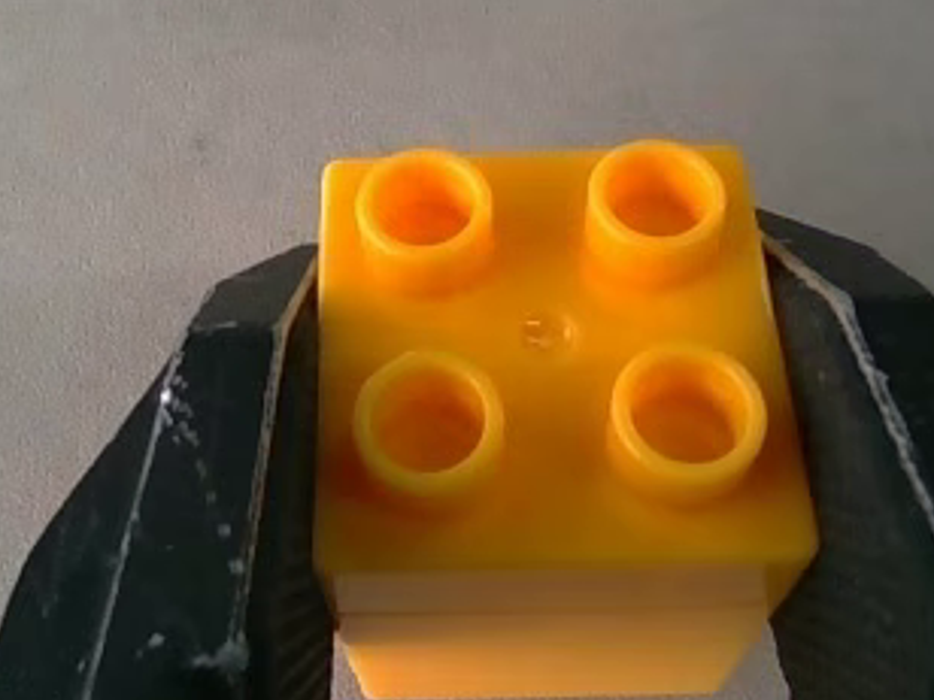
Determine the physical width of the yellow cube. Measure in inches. I'd say 1.2 inches.
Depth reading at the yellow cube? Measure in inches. 3.2 inches from the camera.
